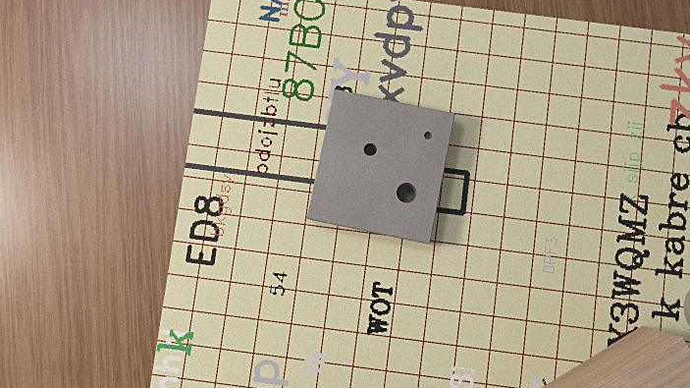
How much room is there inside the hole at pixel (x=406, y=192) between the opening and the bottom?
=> 0.013m
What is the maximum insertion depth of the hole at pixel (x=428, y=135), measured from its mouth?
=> 0.004m
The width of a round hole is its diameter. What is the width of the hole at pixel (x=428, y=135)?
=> 0.004m
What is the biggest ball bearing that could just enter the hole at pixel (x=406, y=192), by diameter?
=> 0.011m
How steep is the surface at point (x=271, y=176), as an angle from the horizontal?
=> 0 deg
